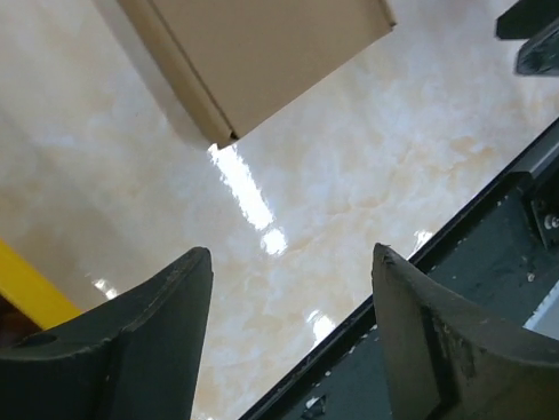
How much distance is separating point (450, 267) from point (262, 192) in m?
0.173

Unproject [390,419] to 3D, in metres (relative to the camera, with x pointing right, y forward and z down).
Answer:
(0.080, 0.322, 0.151)

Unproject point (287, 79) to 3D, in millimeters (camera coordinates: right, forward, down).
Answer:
(4, 226, -66)

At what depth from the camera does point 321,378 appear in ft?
0.961

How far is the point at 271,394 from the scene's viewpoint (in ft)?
0.911

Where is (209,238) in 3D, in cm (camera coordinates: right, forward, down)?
(-3.8, 24.6, 1.6)

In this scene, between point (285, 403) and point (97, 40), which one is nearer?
point (97, 40)

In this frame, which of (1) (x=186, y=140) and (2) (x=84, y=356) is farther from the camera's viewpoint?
(1) (x=186, y=140)

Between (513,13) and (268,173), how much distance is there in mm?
172

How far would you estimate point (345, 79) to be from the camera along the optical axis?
0.281 metres

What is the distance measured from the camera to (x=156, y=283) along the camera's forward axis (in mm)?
109

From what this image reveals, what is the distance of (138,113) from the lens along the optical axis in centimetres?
22.1

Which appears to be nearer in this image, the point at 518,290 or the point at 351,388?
the point at 351,388

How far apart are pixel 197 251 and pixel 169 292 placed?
36 millimetres

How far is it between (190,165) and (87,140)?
52 millimetres

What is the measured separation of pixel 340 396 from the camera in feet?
0.987

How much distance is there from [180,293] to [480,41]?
330mm

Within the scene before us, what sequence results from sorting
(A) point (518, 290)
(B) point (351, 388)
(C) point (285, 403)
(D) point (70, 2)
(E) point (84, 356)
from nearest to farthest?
(E) point (84, 356) < (D) point (70, 2) < (C) point (285, 403) < (B) point (351, 388) < (A) point (518, 290)

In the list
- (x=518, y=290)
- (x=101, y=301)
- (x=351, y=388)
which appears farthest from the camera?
(x=518, y=290)

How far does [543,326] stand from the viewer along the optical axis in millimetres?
418

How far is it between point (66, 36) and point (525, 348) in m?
0.215

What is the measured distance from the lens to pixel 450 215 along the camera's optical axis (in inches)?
13.47

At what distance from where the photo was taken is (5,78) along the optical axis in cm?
19.2
